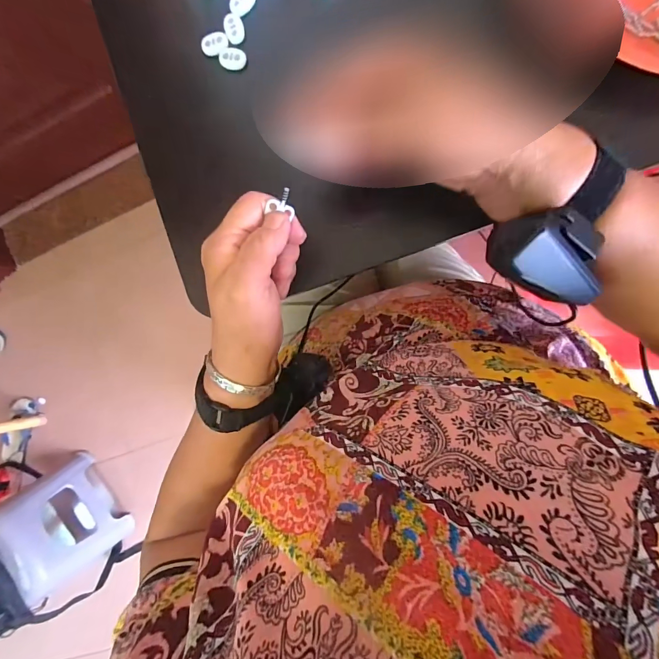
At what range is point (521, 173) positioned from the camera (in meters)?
0.21

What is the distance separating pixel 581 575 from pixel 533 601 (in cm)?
2.2

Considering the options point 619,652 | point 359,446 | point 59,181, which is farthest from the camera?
point 59,181

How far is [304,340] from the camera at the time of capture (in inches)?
15.76

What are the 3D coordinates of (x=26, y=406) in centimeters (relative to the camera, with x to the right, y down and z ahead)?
(-103.7, 26.4, 120.0)

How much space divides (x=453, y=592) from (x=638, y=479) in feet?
0.30

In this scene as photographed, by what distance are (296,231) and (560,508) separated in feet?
0.65

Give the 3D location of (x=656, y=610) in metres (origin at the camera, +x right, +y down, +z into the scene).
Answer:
(0.107, 0.092, 0.129)

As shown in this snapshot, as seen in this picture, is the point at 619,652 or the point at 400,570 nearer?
the point at 619,652

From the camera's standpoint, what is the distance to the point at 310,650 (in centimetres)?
16.0

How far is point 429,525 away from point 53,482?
1300 millimetres

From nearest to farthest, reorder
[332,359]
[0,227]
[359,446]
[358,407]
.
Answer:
[359,446] → [358,407] → [332,359] → [0,227]

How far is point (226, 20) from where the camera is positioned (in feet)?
0.96

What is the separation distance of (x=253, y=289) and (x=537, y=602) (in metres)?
0.19

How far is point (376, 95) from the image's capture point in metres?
0.21

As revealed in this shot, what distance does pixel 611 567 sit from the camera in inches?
5.60

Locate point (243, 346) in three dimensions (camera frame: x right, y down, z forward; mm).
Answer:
(-55, 11, 229)

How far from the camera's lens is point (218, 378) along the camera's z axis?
9.87 inches

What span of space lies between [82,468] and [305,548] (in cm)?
127.9

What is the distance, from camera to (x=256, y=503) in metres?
0.21

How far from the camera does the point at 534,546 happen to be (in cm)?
15.9

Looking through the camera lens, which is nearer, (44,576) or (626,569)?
(626,569)

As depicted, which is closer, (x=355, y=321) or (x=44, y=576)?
(x=355, y=321)
